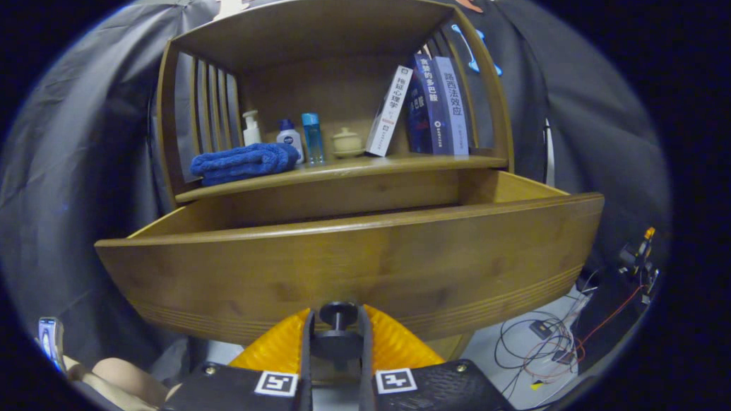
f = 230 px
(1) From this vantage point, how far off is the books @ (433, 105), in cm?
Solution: Depth: 41.4 centimetres.
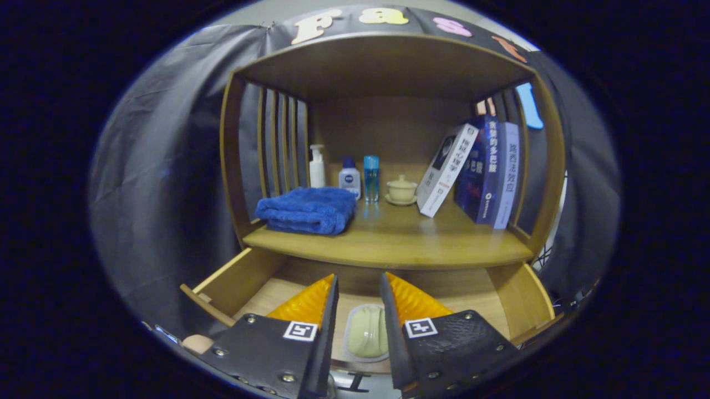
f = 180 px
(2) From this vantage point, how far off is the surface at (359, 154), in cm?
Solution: Depth: 54.0 centimetres.
